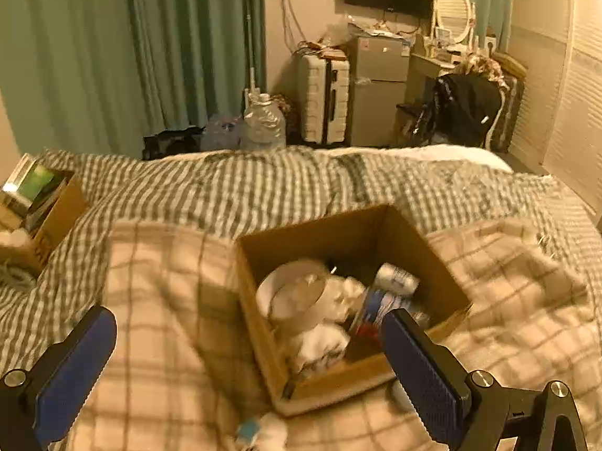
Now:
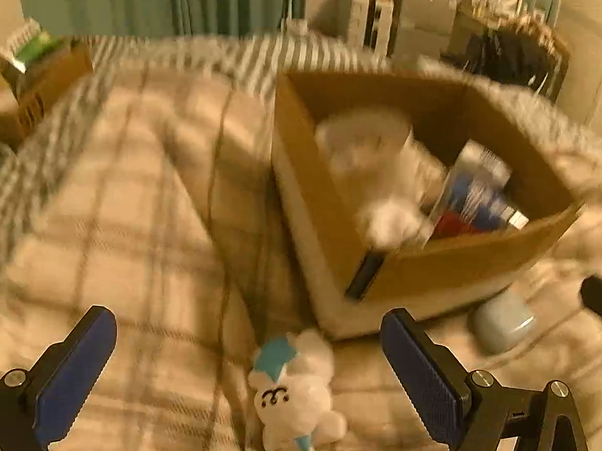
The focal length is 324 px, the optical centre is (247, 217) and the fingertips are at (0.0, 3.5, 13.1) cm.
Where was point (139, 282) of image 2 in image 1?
[163, 396]
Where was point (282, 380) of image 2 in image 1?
[254, 443]
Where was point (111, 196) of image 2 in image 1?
[134, 342]
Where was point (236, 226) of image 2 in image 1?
[217, 353]
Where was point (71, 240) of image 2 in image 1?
[117, 376]
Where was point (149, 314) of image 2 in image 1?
[171, 413]
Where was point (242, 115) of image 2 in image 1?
[214, 260]
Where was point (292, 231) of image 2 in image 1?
[255, 351]
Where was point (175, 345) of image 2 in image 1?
[189, 429]
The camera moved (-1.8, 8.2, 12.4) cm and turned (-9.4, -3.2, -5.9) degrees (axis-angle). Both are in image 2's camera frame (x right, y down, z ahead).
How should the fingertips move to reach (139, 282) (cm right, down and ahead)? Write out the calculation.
In image 1: (163, 396)
Lens distortion: too large to triangulate
Depth ≈ 18.5 cm
Right of the camera ≈ -6.5 cm
Down from the camera ≈ 3.9 cm
From the fingertips = (right, down, depth) − fingertips = (-6.5, 3.9, 18.5) − (0.0, 3.5, 13.1) = (-6.5, 0.4, 5.4) cm
Is that point where the fingertips would close? no
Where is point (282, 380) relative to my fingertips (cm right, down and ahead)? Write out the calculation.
In image 1: (254, 443)
Lens distortion: too large to triangulate
Depth ≈ 15.7 cm
Right of the camera ≈ 1.9 cm
Down from the camera ≈ 8.7 cm
From the fingertips = (right, down, depth) − fingertips = (1.9, 8.7, 15.7) − (0.0, 3.5, 13.1) = (1.9, 5.2, 2.6) cm
Is that point where the fingertips would close? no
